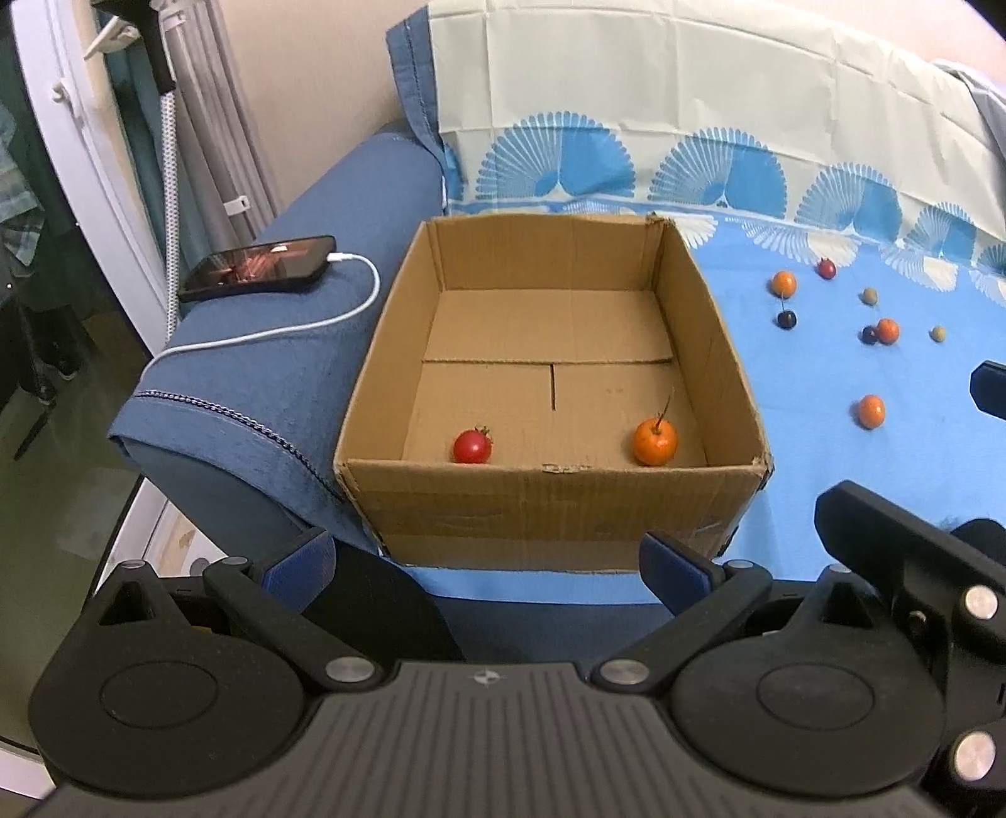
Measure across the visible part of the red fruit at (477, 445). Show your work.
Real span ≈ 3.3 cm
Opposite edges: (452, 445), (493, 445)
Span in pixels = 493 − 452 = 41 px
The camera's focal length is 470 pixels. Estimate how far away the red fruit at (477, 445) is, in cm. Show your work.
Depth = focal length × real span / span in pixels = 470 × 3.3 / 41 = 37.8 cm
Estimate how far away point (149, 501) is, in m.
0.89
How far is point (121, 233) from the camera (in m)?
0.74
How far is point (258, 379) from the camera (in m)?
0.31
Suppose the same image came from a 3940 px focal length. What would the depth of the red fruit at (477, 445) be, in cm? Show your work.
Depth = focal length × real span / span in pixels = 3940 × 3.3 / 41 = 317.1 cm
